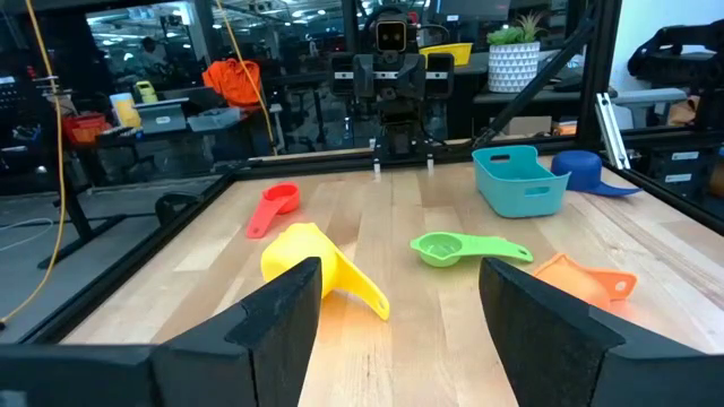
After rotating the image a quarter turn to the right, would the green cup at (464, 245) sit below or above the yellow cup at (296, 247)? Answer: Below
An arrow drawn on the photo from the yellow cup at (296, 247) to the green cup at (464, 245) points which way horizontally, left or right? Answer: Right
